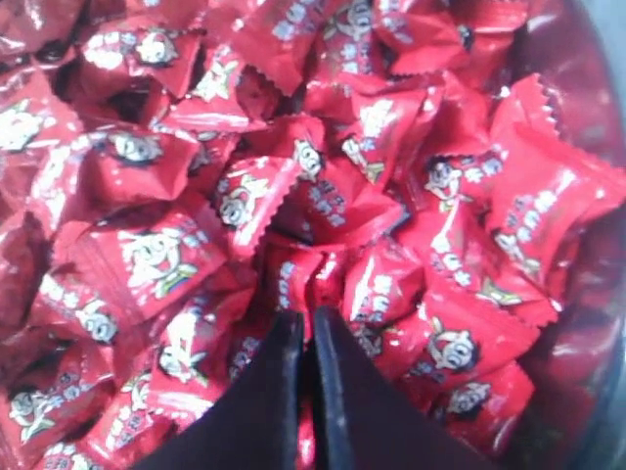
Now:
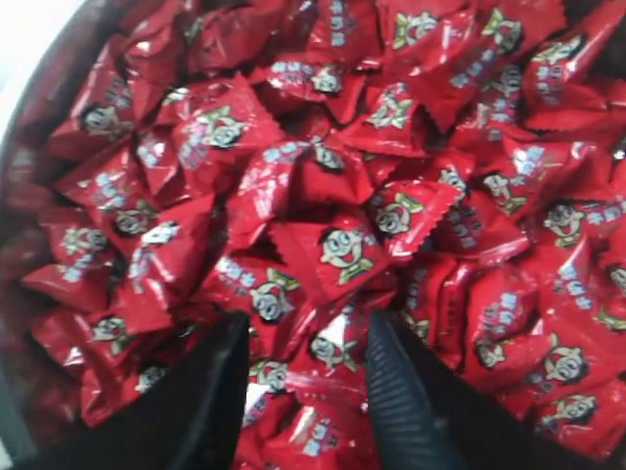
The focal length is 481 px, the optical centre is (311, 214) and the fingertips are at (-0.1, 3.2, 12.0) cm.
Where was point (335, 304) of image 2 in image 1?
[155, 320]
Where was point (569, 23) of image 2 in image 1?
out of view
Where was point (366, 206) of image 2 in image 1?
[211, 194]
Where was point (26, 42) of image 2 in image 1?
out of view
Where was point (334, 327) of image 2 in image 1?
[176, 341]
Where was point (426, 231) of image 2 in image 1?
[267, 219]
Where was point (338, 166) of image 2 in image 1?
[146, 157]
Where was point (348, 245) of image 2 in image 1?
[163, 251]
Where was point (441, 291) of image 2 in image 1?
[311, 282]
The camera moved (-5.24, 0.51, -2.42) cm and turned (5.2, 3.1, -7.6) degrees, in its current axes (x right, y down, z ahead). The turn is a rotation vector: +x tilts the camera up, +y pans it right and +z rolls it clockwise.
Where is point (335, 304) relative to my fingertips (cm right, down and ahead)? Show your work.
In image 1: (155, 320)
Lens distortion: small
Without the rotation = (155, 320) rotated by (-5.2, -3.1, 7.6) degrees = (105, 345)
Disparity in x = 105 - 335 = -230 px
Pixels from centre = 105 - 311 = -206 px
Depth = (focal length * move right - pixels from centre * move ahead) / disparity = (481 * (-5.24) - (-206) * (-2.42)) / (-230) = (-2520.44 - 498.52) / (-230) = -3018.96 / (-230) = 13.1 cm
Right of the camera = (x - centre x) * depth / focal length = (335 - 311) * 13.1 / 481 = 0.7 cm
Down from the camera = (y - centre y) * depth / focal length = (304 - 214) * 13.1 / 481 = 2.5 cm
From the fingertips = (right, down, depth) - fingertips = (0.7, 2.5, 13.1) - (-0.1, 3.2, 12.0) = (0.8, -0.7, 1.1) cm
Between the fingers? maybe
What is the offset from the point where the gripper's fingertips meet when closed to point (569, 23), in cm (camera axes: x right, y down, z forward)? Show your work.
In image 1: out of view, so can't triangulate
Estimated depth: about 14.6 cm
Right of the camera: about 7.7 cm
Down from the camera: about -5.7 cm
From the fingertips = (right, down, depth) - fingertips = (7.7, -5.7, 14.6) - (-0.1, 3.2, 12.0) = (7.8, -8.9, 2.6) cm
Between the fingers? no
